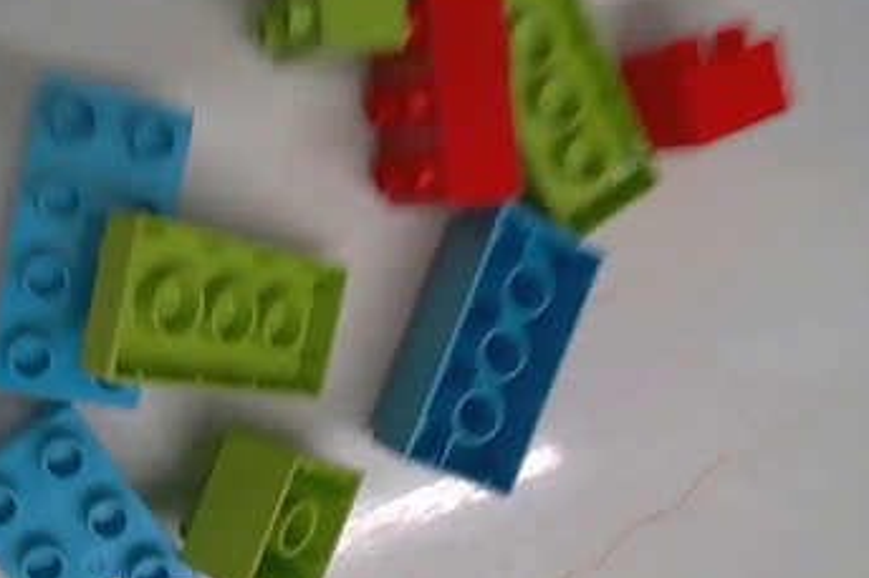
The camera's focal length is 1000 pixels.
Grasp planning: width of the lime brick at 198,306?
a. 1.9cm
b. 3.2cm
b
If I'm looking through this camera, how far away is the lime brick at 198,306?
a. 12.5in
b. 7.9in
b
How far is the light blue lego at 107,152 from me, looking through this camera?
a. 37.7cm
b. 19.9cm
b
